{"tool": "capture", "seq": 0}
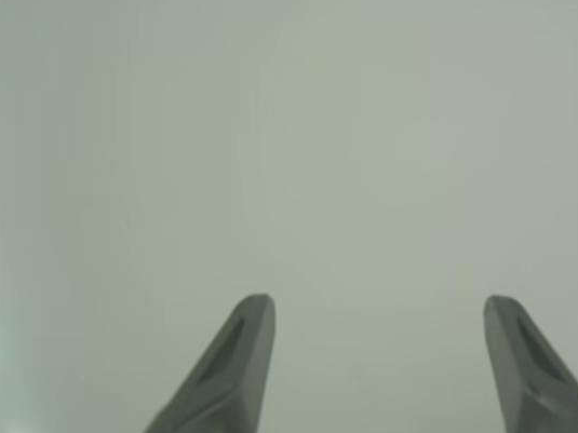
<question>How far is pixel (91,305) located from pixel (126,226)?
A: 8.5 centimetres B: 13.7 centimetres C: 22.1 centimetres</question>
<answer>B</answer>
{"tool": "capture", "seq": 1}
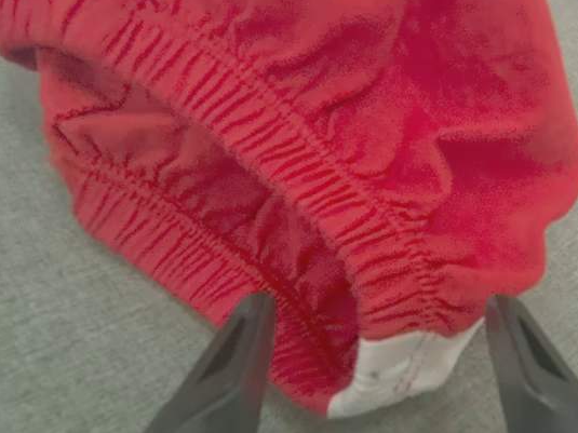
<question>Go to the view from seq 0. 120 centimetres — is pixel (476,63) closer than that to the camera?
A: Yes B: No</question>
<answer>A</answer>
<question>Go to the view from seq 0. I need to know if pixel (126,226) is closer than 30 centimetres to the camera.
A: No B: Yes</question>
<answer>A</answer>
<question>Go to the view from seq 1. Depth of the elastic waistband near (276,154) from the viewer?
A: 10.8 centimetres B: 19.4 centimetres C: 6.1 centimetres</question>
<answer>A</answer>
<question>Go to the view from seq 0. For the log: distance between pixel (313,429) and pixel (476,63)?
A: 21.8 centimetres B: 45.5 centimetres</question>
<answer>B</answer>
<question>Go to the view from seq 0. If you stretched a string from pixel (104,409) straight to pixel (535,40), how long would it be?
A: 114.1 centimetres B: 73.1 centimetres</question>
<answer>B</answer>
